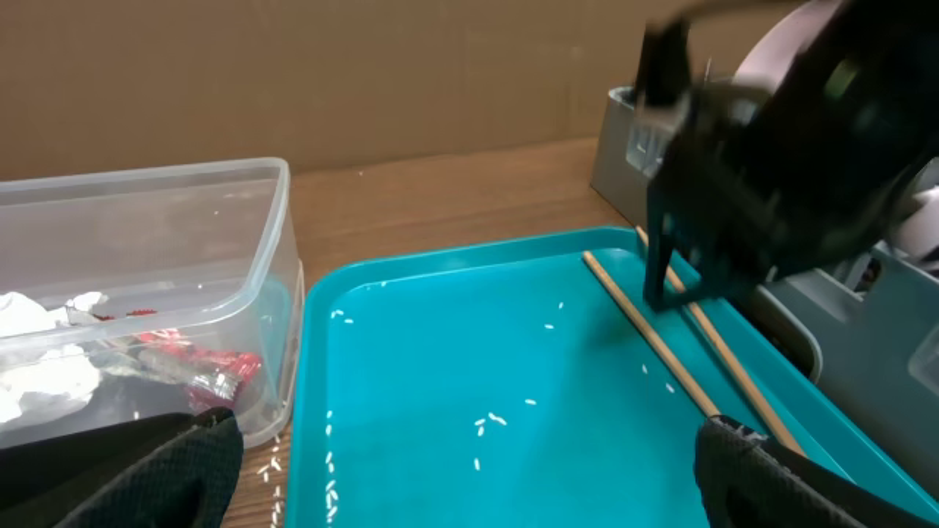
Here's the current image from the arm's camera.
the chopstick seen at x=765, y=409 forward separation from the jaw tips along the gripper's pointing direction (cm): 14.1
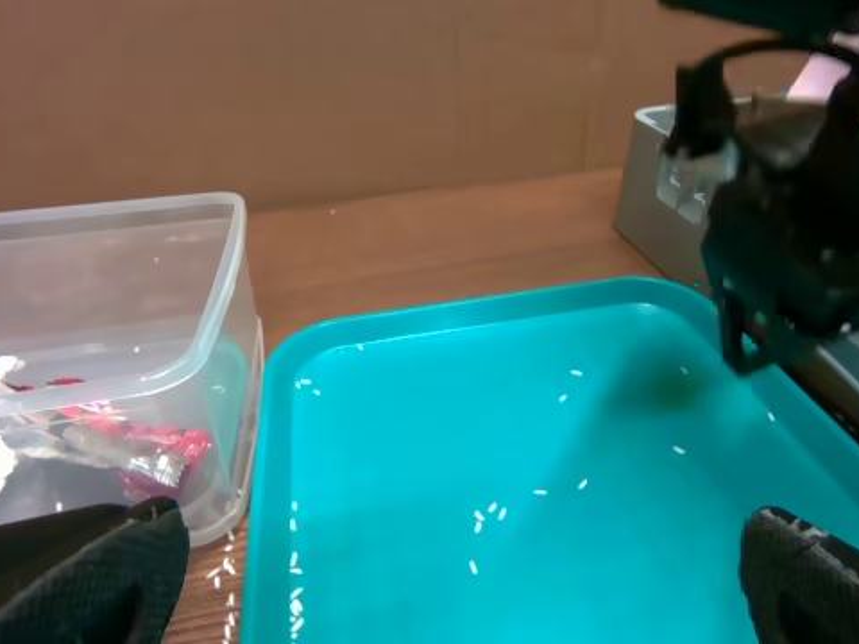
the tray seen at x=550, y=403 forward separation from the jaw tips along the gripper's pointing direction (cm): 21.7
